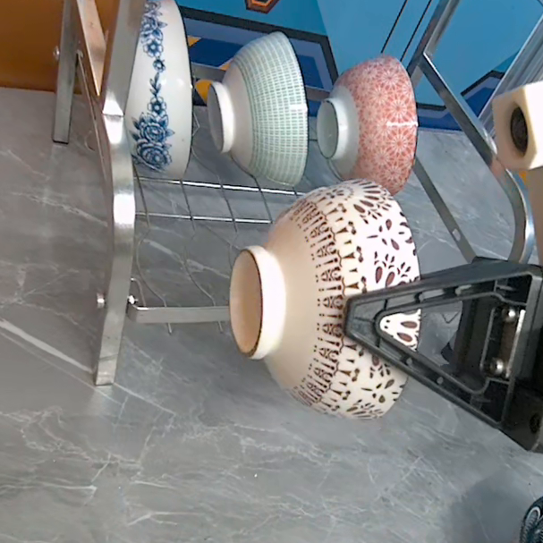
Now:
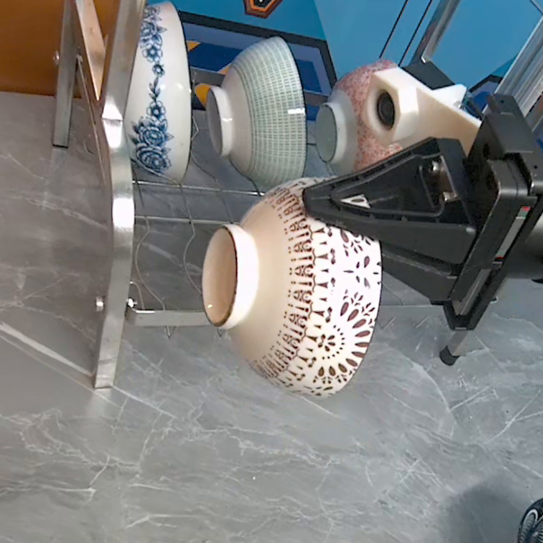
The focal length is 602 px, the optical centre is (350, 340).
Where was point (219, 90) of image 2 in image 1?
[220, 86]
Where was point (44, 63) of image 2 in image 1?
[44, 59]
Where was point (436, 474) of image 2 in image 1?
[439, 471]
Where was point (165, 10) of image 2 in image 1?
[166, 5]
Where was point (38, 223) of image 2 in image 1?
[39, 219]
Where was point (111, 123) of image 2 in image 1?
[112, 118]
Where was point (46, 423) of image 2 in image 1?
[47, 420]
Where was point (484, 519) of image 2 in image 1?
[486, 516]
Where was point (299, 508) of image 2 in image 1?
[300, 506]
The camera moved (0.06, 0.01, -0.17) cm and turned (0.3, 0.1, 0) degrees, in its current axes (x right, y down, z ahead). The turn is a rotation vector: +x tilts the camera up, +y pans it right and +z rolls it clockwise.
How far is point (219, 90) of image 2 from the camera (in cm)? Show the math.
Match in image 1: (220, 86)
Lens distortion: small, but non-square pixels can throw off triangulation
Estimated depth ≈ 47.3 cm
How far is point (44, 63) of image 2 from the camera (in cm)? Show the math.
Match in image 1: (44, 59)
Lens distortion: small, but non-square pixels can throw off triangulation
Estimated depth ≈ 53.8 cm
